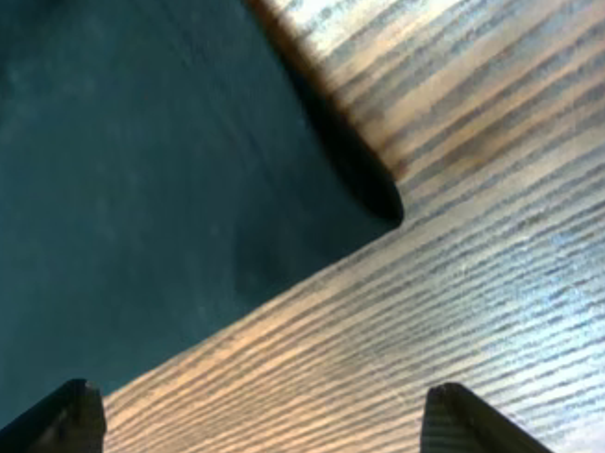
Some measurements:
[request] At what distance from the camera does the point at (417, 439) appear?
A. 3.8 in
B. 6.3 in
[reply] B. 6.3 in
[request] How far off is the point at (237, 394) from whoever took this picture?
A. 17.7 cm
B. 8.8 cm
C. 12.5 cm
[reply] A. 17.7 cm
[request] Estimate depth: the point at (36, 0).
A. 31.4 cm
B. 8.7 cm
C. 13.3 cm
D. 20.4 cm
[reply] C. 13.3 cm
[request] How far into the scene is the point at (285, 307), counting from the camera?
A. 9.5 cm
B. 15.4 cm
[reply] B. 15.4 cm
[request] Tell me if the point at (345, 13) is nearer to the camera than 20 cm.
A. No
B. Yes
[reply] B. Yes
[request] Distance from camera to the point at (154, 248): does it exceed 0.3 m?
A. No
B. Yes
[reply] A. No
